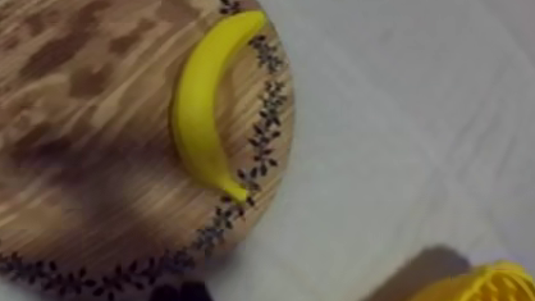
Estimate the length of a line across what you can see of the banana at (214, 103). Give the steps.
Physical span ≈ 12.4 cm
Endpoints: (206, 185), (224, 19)
Span in the image = sqrt((224 - 206)^2 + (185 - 19)^2) = 167 px
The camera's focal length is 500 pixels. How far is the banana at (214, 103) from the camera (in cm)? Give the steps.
Distance from the camera = focal length * physical span / span in the image = 500 * 12.4 / 167 = 37.1 cm
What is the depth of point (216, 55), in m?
0.353
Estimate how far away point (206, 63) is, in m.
0.352
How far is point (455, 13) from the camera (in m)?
0.438
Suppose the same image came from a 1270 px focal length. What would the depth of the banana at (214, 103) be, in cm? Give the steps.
Distance from the camera = focal length * physical span / span in the image = 1270 * 12.4 / 167 = 94.3 cm
